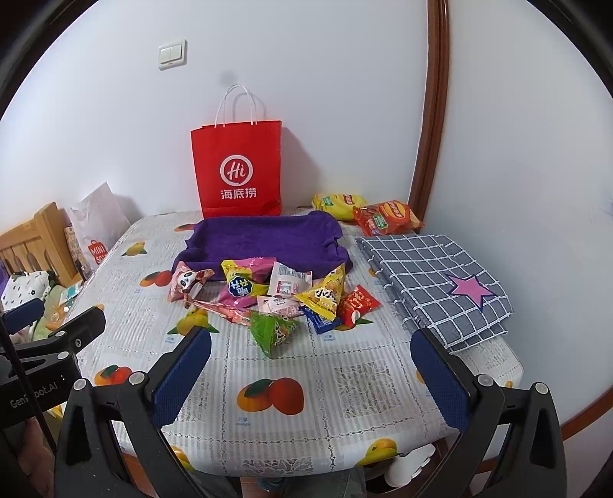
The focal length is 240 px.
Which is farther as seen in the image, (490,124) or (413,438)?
(490,124)

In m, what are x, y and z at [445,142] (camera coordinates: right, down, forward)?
(0.426, -0.376, 0.601)

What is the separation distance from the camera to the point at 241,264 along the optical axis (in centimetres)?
41.5

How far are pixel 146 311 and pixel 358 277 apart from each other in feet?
1.358

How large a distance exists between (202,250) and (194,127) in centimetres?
38.1

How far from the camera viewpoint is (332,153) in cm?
67.2

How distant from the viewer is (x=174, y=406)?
6.6cm

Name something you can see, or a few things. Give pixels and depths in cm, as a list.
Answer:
- snack packets (275,302): 37.1 cm
- purple cloth tray (264,237): 56.4 cm
- red packet (358,302): 37.6 cm
- green triangular packet (269,331): 28.7 cm
- yellow chip bag (337,202): 66.6 cm
- red chip bag (387,218): 60.1 cm

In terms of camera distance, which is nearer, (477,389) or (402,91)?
(477,389)

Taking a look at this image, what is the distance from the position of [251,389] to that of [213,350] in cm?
8.4

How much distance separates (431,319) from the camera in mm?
330

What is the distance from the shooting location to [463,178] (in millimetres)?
556

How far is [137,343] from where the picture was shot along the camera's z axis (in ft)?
0.936

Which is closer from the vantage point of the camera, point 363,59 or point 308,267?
point 308,267

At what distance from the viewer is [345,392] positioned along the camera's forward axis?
267 millimetres

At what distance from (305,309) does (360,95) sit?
0.618 m

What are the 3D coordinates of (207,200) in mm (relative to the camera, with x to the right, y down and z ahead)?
(-282, -163, 584)

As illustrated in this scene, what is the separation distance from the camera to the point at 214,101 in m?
0.514
